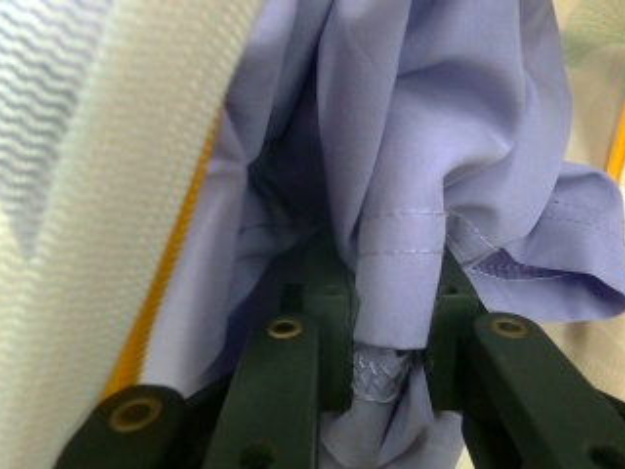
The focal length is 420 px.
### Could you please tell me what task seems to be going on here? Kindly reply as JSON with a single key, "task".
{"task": "gripping and handling a piece of fabric, possibly a garment"}

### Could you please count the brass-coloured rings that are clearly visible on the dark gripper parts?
Three rings

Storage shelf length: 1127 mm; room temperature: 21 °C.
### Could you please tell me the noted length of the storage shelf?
The storage shelf is noted as 1127 mm long.

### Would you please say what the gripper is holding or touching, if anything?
A lavender stitched cloth

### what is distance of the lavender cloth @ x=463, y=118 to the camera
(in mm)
79 millimeters

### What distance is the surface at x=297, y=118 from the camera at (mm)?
92 millimeters

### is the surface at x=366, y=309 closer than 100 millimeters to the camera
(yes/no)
Yes

